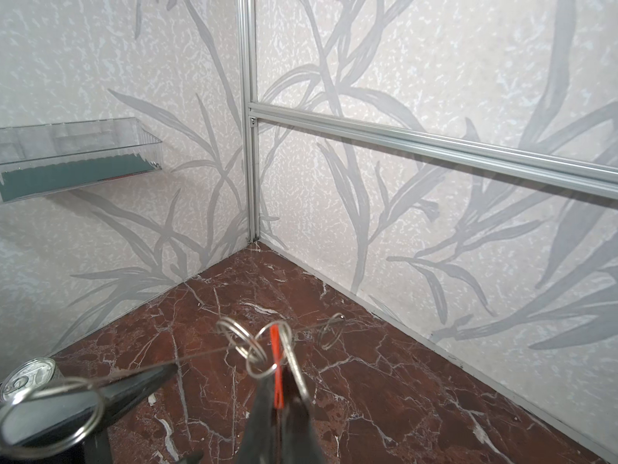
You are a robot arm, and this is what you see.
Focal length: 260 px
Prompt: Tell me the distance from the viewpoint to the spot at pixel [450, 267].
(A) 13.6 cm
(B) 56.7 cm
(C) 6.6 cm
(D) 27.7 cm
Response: B

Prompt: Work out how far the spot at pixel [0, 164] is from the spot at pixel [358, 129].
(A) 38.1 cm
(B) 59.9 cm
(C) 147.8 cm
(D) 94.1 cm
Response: B

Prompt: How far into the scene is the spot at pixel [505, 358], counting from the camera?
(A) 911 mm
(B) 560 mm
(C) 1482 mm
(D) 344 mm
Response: B

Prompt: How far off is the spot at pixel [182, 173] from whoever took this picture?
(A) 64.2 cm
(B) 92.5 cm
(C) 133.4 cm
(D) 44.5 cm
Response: A

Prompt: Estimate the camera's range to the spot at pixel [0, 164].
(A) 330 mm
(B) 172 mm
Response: A

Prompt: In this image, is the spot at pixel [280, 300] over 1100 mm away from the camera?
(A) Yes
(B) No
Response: B

